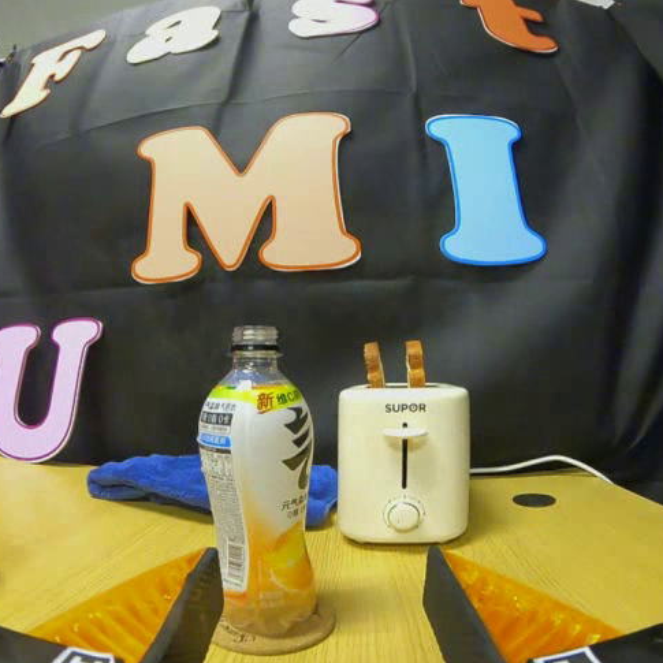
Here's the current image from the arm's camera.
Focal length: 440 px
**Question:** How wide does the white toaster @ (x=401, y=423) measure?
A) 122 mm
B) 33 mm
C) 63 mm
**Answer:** A

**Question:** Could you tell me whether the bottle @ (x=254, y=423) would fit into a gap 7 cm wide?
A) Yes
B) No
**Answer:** A

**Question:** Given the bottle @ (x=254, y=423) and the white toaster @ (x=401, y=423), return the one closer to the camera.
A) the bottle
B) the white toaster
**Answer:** A

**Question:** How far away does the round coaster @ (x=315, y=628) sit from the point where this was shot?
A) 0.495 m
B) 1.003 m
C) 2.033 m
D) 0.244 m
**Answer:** D

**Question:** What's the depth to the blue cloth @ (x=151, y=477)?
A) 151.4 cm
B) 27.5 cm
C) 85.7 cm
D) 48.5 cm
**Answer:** D

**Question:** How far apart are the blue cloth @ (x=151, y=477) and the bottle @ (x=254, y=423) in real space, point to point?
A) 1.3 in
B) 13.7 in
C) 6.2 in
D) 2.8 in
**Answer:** B

